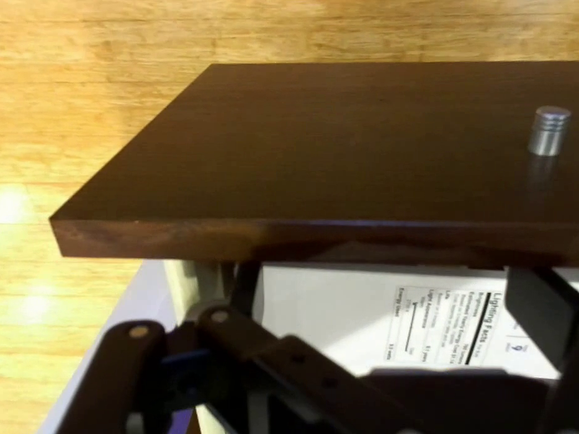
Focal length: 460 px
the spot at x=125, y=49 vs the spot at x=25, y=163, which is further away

Between the spot at x=125, y=49 and the spot at x=25, y=163, the more distant from the lens is the spot at x=25, y=163.

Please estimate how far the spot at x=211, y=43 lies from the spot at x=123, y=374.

A straight line from the spot at x=211, y=43 to the spot at x=123, y=374 would be 104.3 centimetres long.

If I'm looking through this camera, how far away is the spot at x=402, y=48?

The camera is separated from the spot at x=402, y=48 by 100.9 centimetres.

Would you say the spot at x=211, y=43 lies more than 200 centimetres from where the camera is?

nope

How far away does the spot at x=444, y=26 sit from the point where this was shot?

Along the camera's viewing axis, the spot at x=444, y=26 is 97.9 centimetres out.

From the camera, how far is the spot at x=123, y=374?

The range from the camera to the spot at x=123, y=374 is 9.4 centimetres.

